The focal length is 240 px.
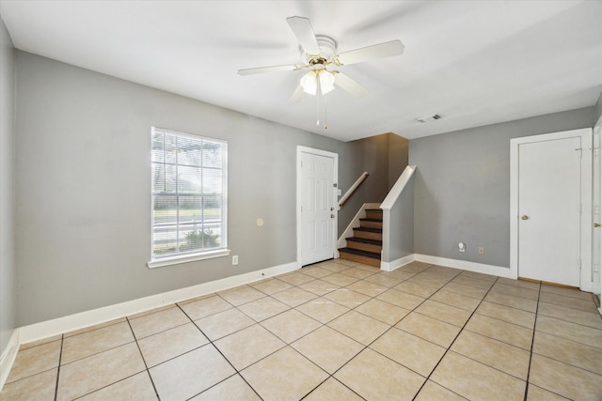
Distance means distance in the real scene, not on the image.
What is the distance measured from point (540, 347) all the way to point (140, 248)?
12.4ft

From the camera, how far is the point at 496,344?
78.7 inches

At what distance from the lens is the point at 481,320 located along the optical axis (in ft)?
7.83

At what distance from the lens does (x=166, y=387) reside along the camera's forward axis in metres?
1.54

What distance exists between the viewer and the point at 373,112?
3359mm

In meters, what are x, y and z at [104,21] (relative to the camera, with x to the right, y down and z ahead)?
(-1.38, -1.26, 1.68)

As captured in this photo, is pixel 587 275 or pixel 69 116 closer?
pixel 69 116

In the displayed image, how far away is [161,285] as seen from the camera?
8.84ft

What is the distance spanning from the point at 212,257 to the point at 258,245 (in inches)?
27.8

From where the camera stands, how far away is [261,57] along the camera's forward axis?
2092 mm

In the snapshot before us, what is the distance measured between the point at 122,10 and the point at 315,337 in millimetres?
2834

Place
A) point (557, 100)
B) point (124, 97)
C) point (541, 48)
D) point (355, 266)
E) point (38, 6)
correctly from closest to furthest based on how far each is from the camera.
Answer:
point (38, 6) → point (541, 48) → point (124, 97) → point (557, 100) → point (355, 266)

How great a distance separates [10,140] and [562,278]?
6242 millimetres

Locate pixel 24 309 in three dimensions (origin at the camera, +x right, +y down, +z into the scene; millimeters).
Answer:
(-2312, 914, 2002)

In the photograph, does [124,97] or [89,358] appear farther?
[124,97]

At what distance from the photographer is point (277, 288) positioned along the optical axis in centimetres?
322

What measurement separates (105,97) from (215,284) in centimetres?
240

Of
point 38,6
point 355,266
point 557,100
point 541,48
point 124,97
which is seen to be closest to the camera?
point 38,6

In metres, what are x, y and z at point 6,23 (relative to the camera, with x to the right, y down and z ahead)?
(-2.09, -1.26, 1.70)

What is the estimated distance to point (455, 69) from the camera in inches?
89.2

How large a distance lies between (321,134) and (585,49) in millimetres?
3210

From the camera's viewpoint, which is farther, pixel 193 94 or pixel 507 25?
pixel 193 94

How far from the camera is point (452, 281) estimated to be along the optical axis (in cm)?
354
